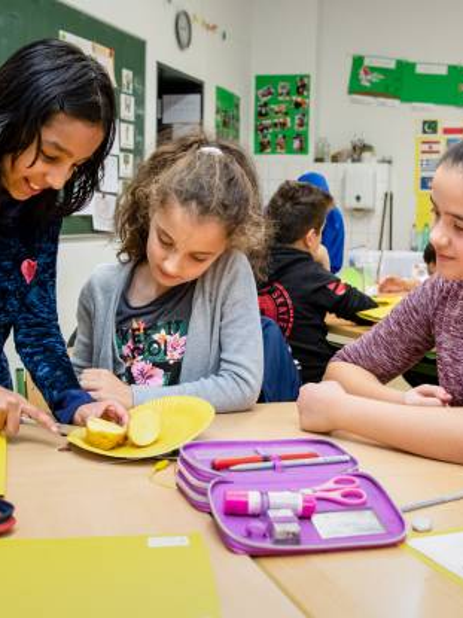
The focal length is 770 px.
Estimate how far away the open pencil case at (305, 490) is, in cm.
92.3
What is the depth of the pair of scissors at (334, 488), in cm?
95.5
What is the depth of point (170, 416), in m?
1.203
